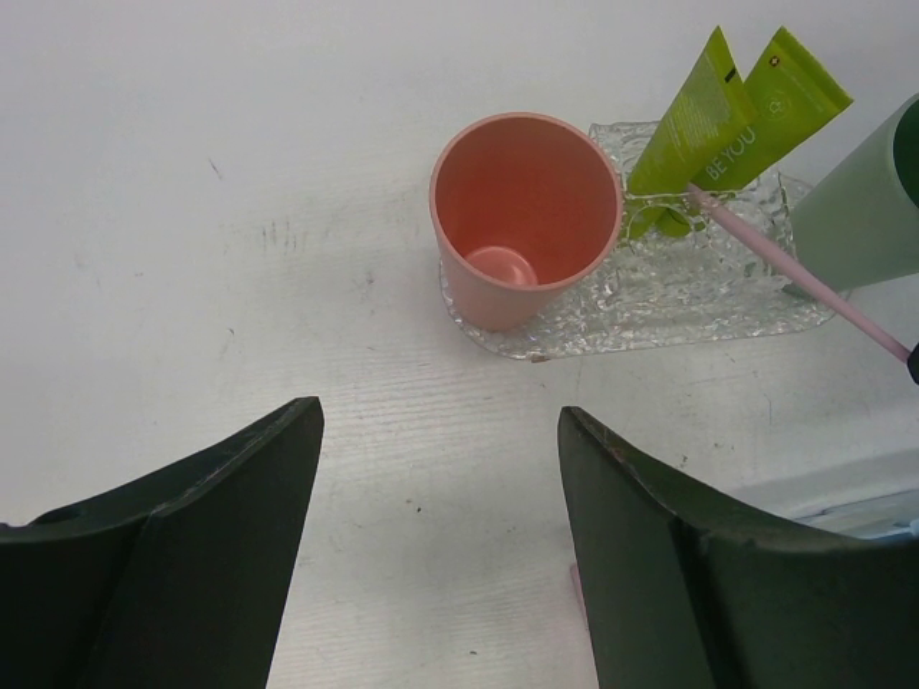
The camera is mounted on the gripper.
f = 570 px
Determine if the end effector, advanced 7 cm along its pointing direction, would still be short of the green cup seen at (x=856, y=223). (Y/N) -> Y
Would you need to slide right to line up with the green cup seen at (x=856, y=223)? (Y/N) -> Y
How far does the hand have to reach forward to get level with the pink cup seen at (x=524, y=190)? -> 18.8 cm along the approach axis.
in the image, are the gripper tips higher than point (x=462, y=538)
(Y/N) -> Y.
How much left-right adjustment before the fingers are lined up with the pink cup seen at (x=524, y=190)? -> About 4.0 cm right.
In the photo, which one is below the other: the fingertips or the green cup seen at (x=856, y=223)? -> In the photo, the fingertips are below the green cup seen at (x=856, y=223).
